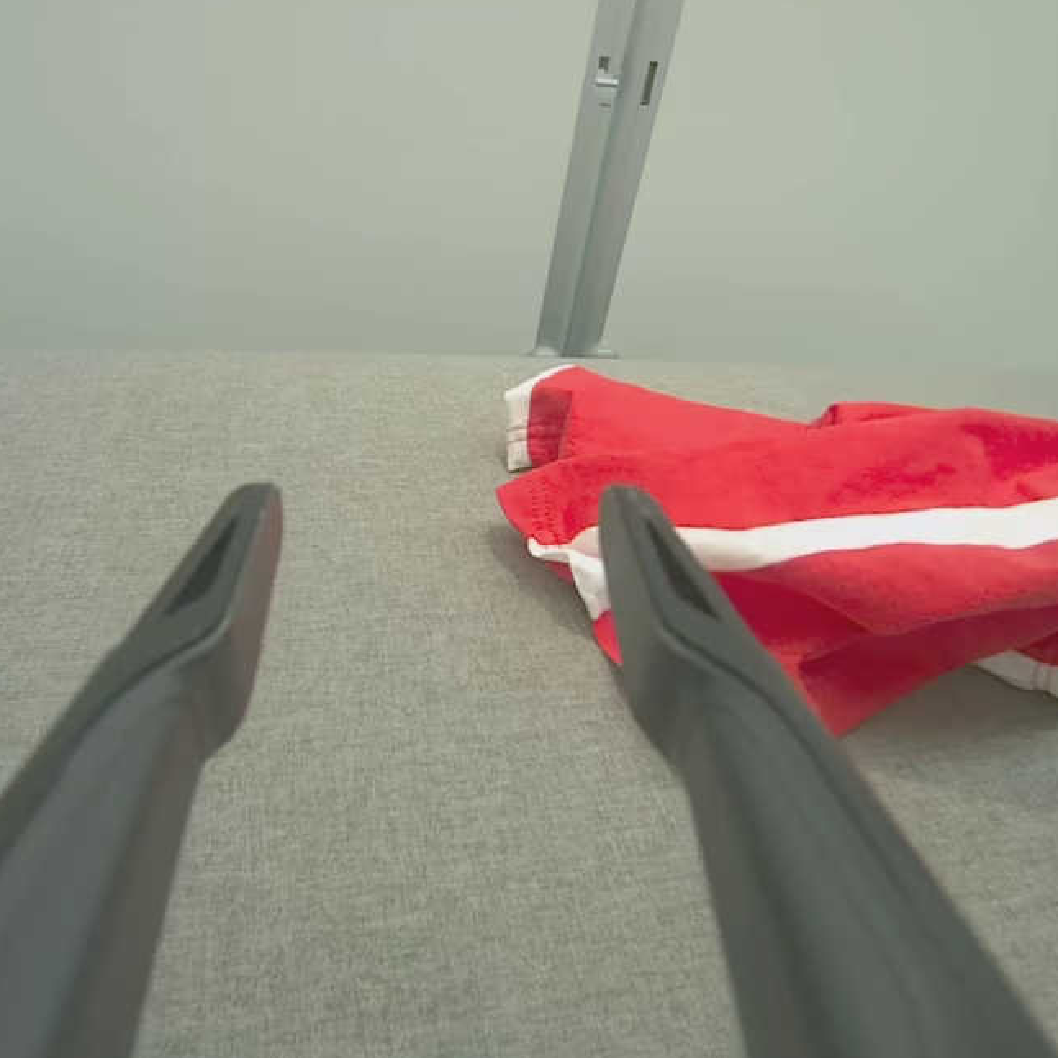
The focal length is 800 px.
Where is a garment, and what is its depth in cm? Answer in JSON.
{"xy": [1050, 552], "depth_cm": 19.8}
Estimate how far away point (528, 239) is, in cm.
71.6
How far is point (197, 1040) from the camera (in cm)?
15.8
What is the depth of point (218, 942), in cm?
17.3
